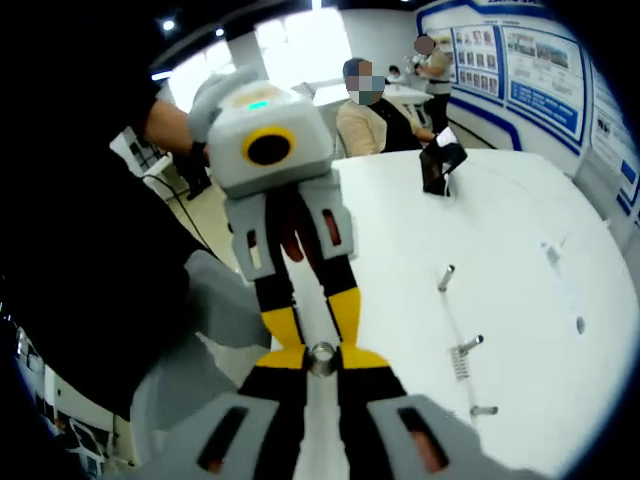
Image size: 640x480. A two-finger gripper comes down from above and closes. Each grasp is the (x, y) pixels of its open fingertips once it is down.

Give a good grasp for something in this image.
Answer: [[464, 329], [476, 362]]

